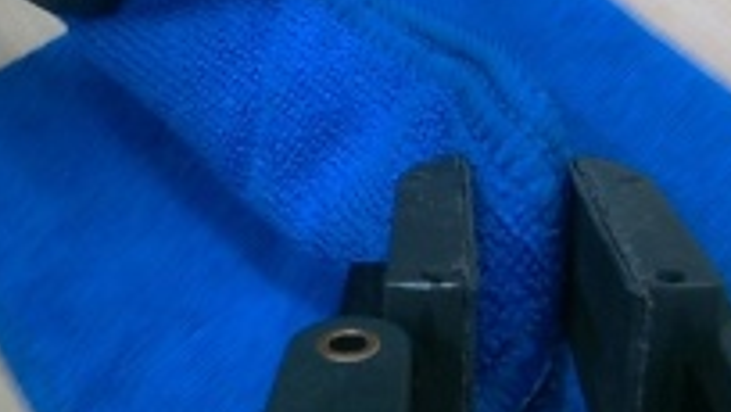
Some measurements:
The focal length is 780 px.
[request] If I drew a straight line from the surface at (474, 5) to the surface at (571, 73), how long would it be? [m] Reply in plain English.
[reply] Straight-line distance, the surface at (474, 5) to the surface at (571, 73): 0.031 metres.
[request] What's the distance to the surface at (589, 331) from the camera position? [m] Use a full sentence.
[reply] The surface at (589, 331) lies at roughly 0.086 metres from the camera.
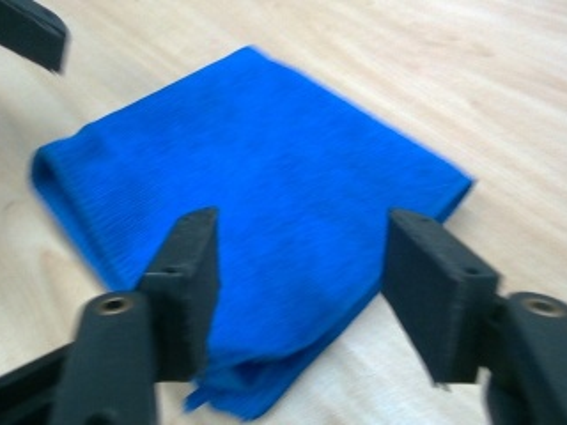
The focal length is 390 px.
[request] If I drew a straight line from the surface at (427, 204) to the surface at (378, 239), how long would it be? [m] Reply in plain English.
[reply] Straight-line distance, the surface at (427, 204) to the surface at (378, 239): 0.026 metres.
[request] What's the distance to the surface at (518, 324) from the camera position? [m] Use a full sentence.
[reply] The surface at (518, 324) lies at roughly 0.063 metres from the camera.
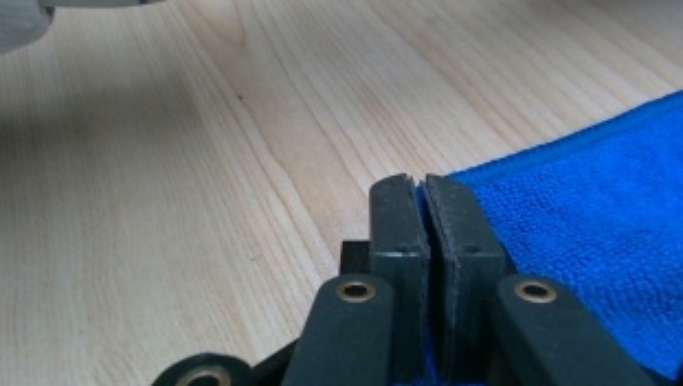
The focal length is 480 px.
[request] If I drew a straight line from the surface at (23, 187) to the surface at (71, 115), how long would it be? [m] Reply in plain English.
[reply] Straight-line distance, the surface at (23, 187) to the surface at (71, 115): 0.032 metres.
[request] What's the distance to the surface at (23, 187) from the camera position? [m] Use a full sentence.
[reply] The surface at (23, 187) lies at roughly 0.163 metres from the camera.
